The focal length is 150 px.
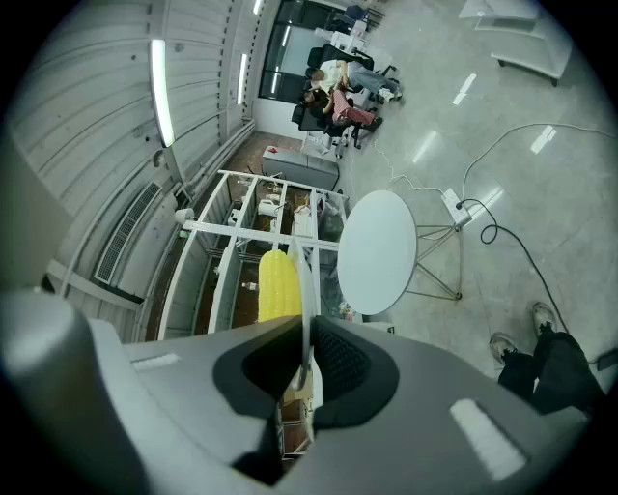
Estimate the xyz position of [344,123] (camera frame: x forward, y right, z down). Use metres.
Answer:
(1.369, 0.382, -1.406)

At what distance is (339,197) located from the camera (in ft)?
6.770

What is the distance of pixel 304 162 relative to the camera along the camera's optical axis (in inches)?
96.87

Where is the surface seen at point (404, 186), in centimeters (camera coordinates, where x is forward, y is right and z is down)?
(110.8, 82.1, -52.3)

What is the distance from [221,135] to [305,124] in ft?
7.564

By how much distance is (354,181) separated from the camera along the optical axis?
2.014 meters

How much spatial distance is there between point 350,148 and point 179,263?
2.916 metres

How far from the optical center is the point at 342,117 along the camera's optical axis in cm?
131.7

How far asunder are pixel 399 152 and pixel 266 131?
4.559 metres

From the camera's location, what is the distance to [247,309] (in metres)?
1.575

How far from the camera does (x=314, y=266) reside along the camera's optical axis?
1415 mm

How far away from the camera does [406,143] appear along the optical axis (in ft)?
3.481

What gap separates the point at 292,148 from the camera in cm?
379.4

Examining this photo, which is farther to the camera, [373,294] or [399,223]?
[373,294]

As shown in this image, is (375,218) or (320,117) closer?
(375,218)

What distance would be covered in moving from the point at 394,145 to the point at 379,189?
49.7cm

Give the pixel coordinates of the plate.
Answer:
[304, 281]

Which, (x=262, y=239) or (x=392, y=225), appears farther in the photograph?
(x=262, y=239)
